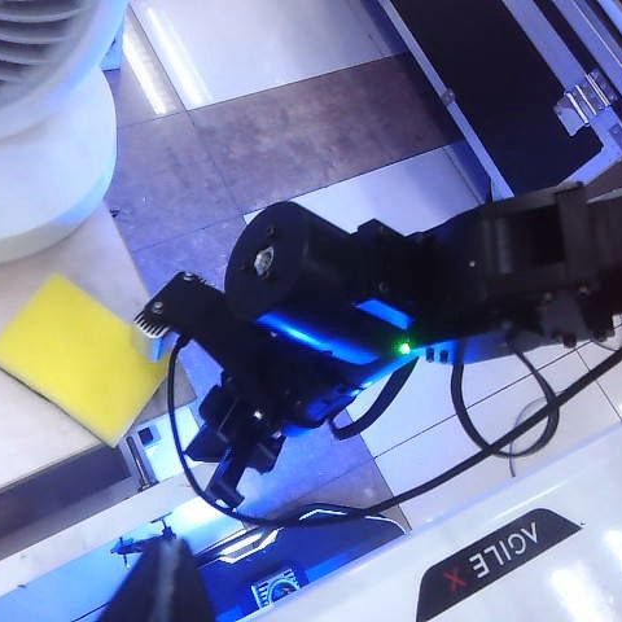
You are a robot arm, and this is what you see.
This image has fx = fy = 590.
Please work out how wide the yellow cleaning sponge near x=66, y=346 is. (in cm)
6.7 centimeters
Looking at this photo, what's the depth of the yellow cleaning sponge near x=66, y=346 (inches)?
14.7 inches
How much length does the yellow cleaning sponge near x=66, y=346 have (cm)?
10.0 centimeters
